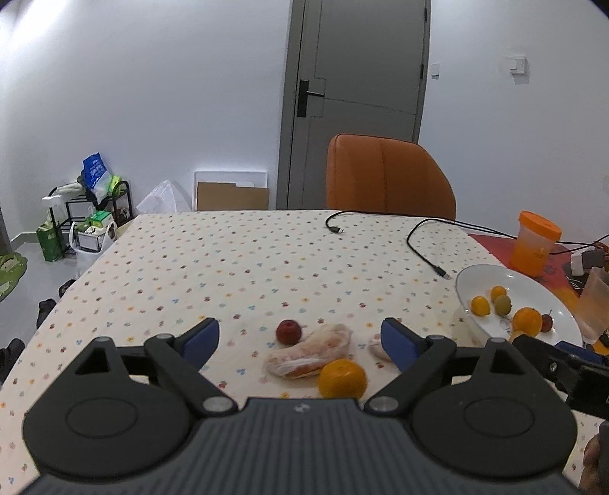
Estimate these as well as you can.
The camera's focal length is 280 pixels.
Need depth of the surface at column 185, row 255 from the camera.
about 386 mm
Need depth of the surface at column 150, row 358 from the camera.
about 80 mm
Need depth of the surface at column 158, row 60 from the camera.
about 1222 mm
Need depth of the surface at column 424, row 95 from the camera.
about 1471 mm
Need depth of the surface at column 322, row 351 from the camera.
about 234 mm
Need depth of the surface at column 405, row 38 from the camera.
about 1298 mm
